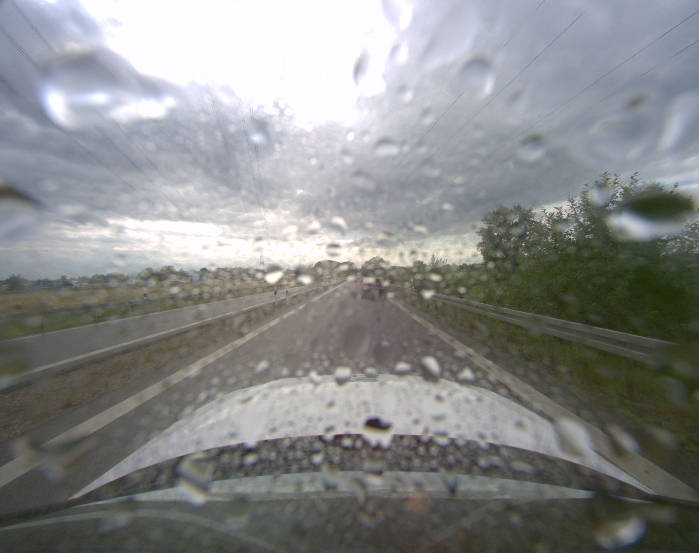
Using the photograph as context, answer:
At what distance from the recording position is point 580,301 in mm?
6830

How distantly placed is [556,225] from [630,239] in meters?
2.21

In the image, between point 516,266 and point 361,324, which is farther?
point 516,266

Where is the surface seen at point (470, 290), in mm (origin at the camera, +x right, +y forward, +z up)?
(6454, 14567, -840)

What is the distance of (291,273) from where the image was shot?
15.3 metres

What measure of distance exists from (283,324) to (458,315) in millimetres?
5969

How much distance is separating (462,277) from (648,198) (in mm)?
9847

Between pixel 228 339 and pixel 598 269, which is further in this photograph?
pixel 228 339

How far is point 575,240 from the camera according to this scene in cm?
648

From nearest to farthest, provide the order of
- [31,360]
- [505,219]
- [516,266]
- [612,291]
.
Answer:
[612,291], [31,360], [516,266], [505,219]

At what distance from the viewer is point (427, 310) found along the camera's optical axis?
11.5 metres

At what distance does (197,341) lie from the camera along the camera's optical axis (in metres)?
6.75

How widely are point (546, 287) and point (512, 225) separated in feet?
263

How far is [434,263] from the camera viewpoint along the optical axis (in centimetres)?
2197

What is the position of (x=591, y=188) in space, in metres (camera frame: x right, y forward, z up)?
(5.65, 6.24, 2.04)

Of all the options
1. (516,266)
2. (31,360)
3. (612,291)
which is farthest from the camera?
(516,266)

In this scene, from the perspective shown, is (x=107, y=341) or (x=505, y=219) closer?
(x=107, y=341)

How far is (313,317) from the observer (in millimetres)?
10089

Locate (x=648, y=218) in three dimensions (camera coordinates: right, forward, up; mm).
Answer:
(7022, 6241, 1340)

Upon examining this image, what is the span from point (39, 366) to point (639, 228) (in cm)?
1330

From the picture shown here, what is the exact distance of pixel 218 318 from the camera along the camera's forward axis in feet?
33.3

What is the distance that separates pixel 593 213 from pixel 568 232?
0.61 meters

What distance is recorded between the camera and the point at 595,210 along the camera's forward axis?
639 cm
